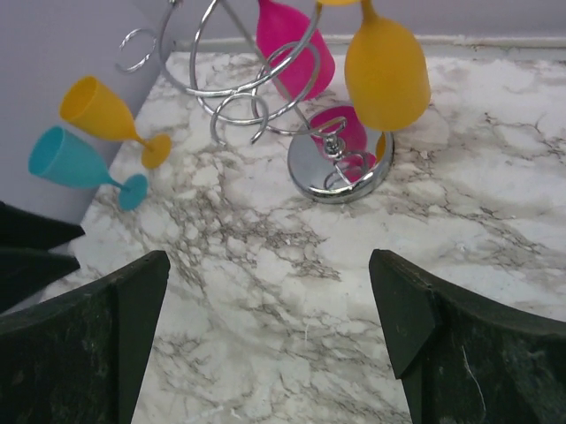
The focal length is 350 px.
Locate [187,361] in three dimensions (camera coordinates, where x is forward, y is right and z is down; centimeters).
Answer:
(47.6, -13.3, 20.4)

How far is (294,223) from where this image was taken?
475 millimetres

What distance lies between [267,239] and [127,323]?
37.8cm

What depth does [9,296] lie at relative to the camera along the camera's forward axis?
28.5 cm

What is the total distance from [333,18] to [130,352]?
0.562 meters

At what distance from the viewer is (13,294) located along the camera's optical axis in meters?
0.287

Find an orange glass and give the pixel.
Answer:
(386, 75)

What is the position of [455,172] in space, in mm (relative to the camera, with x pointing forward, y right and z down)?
(403, 198, -48)

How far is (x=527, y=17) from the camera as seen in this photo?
408mm

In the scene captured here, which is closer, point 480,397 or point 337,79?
point 480,397

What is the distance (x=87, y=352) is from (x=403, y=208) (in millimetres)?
383

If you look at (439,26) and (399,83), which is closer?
(399,83)

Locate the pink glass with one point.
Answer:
(276, 34)

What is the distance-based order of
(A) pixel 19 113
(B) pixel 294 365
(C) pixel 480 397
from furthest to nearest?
(A) pixel 19 113
(B) pixel 294 365
(C) pixel 480 397

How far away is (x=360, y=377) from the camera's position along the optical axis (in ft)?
1.227

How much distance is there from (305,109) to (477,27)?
0.815 ft

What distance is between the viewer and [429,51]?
47.6 centimetres

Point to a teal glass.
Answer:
(66, 159)

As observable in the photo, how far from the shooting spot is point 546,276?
1.087 ft

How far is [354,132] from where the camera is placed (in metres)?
0.457

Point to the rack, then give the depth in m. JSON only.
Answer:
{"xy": [340, 167], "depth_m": 0.450}
